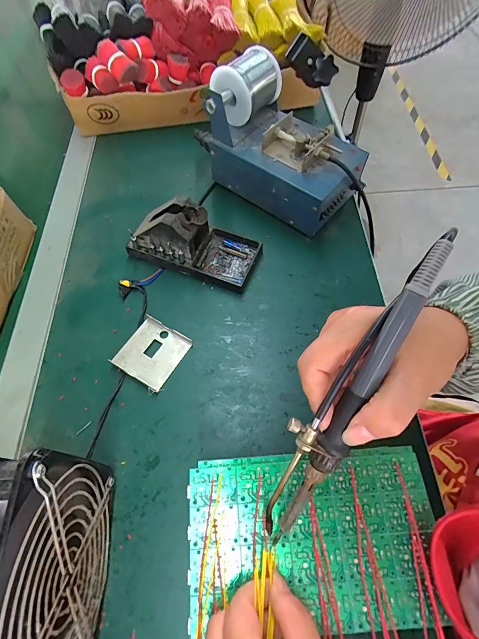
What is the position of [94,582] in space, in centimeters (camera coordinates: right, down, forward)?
(-11.2, 20.2, 26.1)

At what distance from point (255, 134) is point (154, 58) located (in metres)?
0.269

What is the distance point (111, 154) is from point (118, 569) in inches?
23.03

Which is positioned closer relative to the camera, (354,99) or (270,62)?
(270,62)

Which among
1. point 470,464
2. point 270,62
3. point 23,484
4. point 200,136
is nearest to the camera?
point 23,484

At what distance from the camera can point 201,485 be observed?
0.254 meters

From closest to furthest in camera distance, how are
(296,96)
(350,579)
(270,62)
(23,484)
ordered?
1. (23,484)
2. (350,579)
3. (270,62)
4. (296,96)

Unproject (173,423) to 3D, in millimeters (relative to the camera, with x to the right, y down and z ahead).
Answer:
(-68, 107, 348)

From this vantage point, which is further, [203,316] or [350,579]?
[203,316]

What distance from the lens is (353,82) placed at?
101.2 centimetres

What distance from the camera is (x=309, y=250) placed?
45.5 cm

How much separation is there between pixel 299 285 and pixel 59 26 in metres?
0.567

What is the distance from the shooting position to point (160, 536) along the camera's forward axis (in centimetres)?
30.0

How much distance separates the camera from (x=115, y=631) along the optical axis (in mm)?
269

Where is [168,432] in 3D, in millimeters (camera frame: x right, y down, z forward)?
(-72, 114, 344)

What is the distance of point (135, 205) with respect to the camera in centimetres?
51.1

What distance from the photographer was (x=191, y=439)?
0.338 metres

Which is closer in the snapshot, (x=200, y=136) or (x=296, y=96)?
(x=200, y=136)

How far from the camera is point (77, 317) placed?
410mm

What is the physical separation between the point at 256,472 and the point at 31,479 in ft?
0.492

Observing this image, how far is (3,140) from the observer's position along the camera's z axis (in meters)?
1.014

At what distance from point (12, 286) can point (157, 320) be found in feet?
0.644

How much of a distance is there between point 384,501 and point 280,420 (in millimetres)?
119
